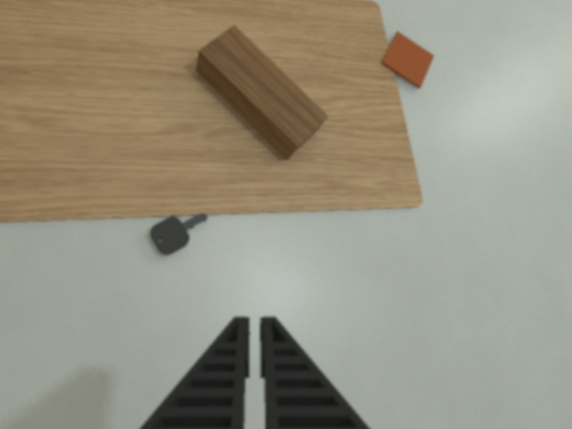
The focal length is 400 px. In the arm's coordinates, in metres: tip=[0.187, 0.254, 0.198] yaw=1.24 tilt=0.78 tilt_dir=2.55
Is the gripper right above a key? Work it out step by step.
Key: at (174, 232)
Where the gripper would land, going straight down: (201, 332)
Gap right in the picture ~ -0.024 m
Gap up in the picture ~ 0.071 m
Picture right, in the arm's axes = (cos(yaw), sin(yaw)) = (cos(1.24), sin(1.24)) = (0.325, 0.946)
Picture up, in the arm's axes = (-sin(yaw), cos(yaw)) = (-0.946, 0.325)
Move = gap right * picture right + gap up * picture up = -0.024 * (0.325, 0.946) + 0.071 * (-0.946, 0.325) = (-0.075, 0.000) m
Target = tip + move = (0.187, 0.254) + (-0.075, 0.000) = (0.112, 0.254) m
Length of the move = sqrt((-0.075)**2 + 0.000**2) = 0.075 m
Lined up (within 0.02 m)? 0.075 >= 0.02, so no
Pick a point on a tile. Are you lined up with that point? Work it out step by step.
Tile: at (407, 59)
Where the gripper would land, going straight down: (201, 332)
Gap right in the picture ~ 0.197 m
Gap up in the picture ~ 0.266 m
Picture right, in the arm's axes = (cos(yaw), sin(yaw)) = (cos(1.24), sin(1.24)) = (0.325, 0.946)
Picture up, in the arm's axes = (-sin(yaw), cos(yaw)) = (-0.946, 0.325)
Move = gap right * picture right + gap up * picture up = 0.197 * (0.325, 0.946) + 0.266 * (-0.946, 0.325) = (-0.188, 0.273) m
Target = tip + move = (0.187, 0.254) + (-0.188, 0.273) = (-0.001, 0.527) m
Length of the move = sqrt((-0.188)**2 + 0.273**2) = 0.331 m
Lined up (within 0.02 m)? 0.331 >= 0.02, so no
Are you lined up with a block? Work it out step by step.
Block: at (260, 90)
Where the gripper would land, going straight down: (201, 332)
Gap right in the picture ~ 0.036 m
Gap up in the picture ~ 0.187 m
Picture right, in the arm's axes = (cos(yaw), sin(yaw)) = (cos(1.24), sin(1.24)) = (0.325, 0.946)
Picture up, in the arm's axes = (-sin(yaw), cos(yaw)) = (-0.946, 0.325)
Move = gap right * picture right + gap up * picture up = 0.036 * (0.325, 0.946) + 0.187 * (-0.946, 0.325) = (-0.165, 0.095) m
Target = tip + move = (0.187, 0.254) + (-0.165, 0.095) = (0.022, 0.349) m
Length of the move = sqrt((-0.165)**2 + 0.095**2) = 0.190 m
Lined up (within 0.02 m)? 0.190 >= 0.02, so no
